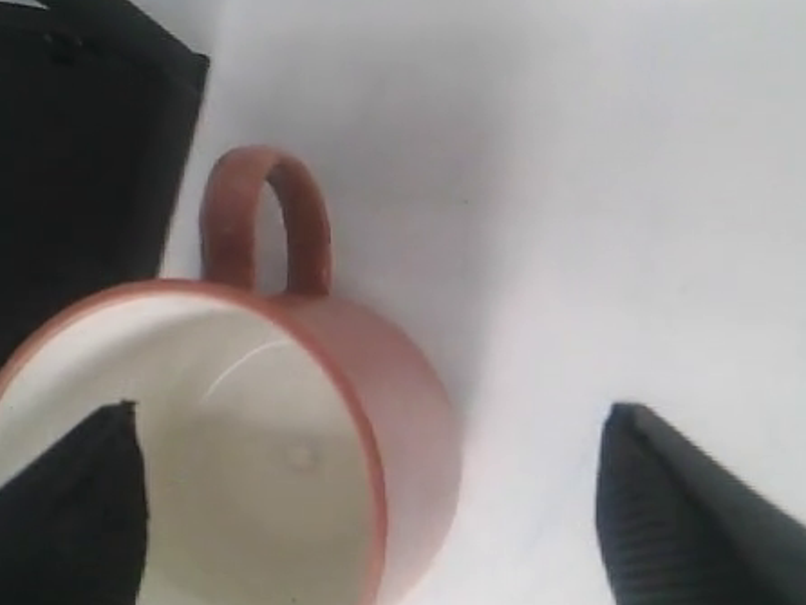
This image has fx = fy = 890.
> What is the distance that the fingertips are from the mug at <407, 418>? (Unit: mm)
64 millimeters
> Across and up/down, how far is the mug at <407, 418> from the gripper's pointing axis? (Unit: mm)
right by 8 millimeters, then down by 28 millimeters
